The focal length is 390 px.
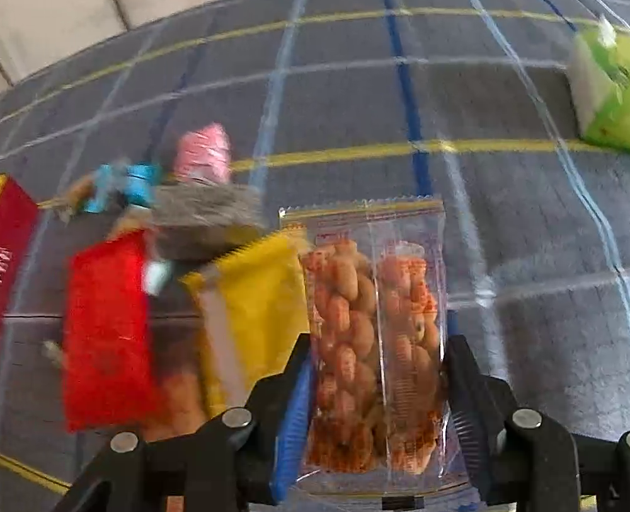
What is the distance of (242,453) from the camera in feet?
0.24

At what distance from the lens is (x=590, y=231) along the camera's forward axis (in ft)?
0.59

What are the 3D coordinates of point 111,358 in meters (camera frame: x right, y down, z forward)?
(-0.101, 0.050, 0.167)

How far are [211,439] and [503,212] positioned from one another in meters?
0.19

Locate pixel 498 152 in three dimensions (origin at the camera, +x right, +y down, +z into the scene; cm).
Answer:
(11.6, -6.7, 22.3)

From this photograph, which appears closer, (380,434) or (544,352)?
(380,434)

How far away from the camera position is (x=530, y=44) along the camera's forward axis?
286 mm

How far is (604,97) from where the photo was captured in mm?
183

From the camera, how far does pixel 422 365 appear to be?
103mm

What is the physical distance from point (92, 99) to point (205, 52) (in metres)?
0.15

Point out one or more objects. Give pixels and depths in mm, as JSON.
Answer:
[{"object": "red packet", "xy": [104, 329], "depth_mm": 176}, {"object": "yellow packet", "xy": [256, 310], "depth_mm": 179}, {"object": "plaid tablecloth", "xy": [608, 310], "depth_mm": 154}]

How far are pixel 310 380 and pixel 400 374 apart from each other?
0.082 feet

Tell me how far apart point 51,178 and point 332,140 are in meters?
0.28

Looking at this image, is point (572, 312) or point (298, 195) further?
point (298, 195)

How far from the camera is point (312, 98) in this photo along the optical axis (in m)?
0.28

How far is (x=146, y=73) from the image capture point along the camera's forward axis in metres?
0.37

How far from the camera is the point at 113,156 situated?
0.980 feet

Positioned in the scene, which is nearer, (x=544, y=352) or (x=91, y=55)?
(x=544, y=352)
